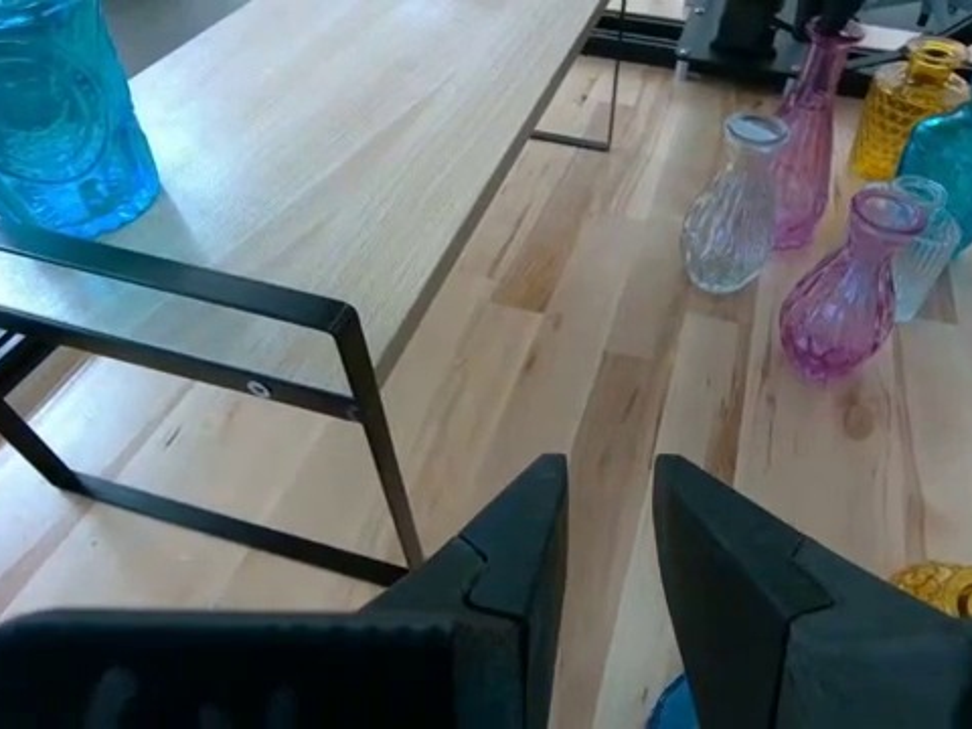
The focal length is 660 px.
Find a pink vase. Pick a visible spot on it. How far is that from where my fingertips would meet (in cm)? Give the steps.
Where the fingertips would meet: at (619, 484), depth ≈ 11.0 cm
Pink vase: at (835, 312), depth ≈ 36.4 cm
Ahead = object depth - fingertip depth = 36.4 - 11.0 = 25.4 cm
Right of the fingertips ≈ 14.4 cm
Down from the fingertips ≈ -5.1 cm
Distance = √(ahead² + right² + down²) = √(25.4² + 14.4² + (-5.1)²) = 29.6 cm
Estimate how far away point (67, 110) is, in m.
0.212
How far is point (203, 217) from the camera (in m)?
0.250
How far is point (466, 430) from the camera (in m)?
0.367
